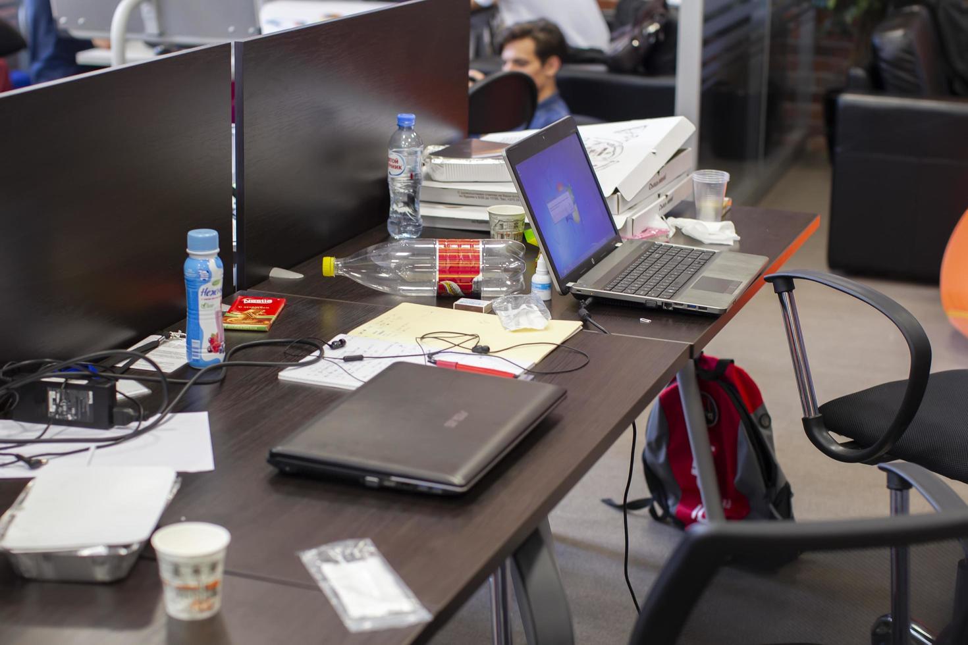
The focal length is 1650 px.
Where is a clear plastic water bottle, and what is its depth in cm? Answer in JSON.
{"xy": [436, 268], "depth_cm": 261.3}
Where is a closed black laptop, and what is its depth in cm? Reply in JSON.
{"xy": [420, 430], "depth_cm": 204.9}
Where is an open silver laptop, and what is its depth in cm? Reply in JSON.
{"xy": [600, 241], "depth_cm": 269.9}
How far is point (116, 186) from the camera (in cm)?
233.0
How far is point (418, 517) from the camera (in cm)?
195.7
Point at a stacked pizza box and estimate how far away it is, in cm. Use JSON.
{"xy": [614, 156], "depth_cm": 290.7}
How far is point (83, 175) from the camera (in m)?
2.27
